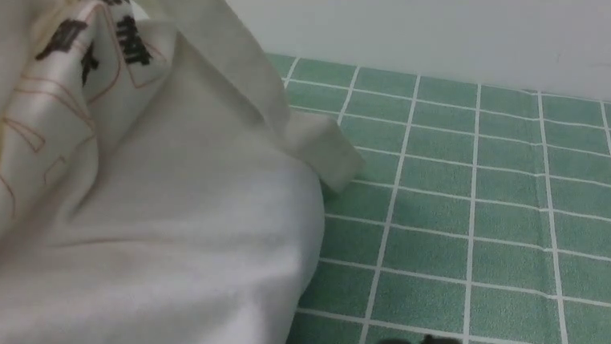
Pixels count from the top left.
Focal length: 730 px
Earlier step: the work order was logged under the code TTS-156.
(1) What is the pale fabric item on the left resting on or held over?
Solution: It is on or over a green surface marked with a grid of white lines.
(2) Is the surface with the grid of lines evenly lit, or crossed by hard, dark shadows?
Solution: It is fairly evenly lit, with no hard, dark shadows across it.
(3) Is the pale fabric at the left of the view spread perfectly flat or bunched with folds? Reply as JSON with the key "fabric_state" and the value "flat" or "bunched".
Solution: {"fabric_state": "bunched"}
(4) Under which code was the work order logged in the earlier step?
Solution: TTS-156
(5) The bag at [107, 240] is less than 40 cm from camera, true?
Solution: Yes.
